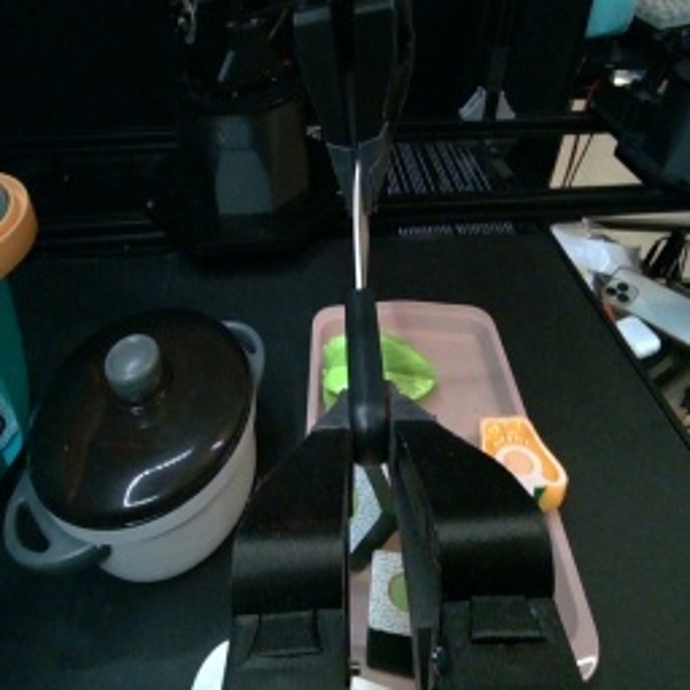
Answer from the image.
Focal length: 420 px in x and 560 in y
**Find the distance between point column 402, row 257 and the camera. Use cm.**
42.7 centimeters

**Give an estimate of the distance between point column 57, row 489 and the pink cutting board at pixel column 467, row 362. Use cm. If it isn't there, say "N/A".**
27.9 centimeters

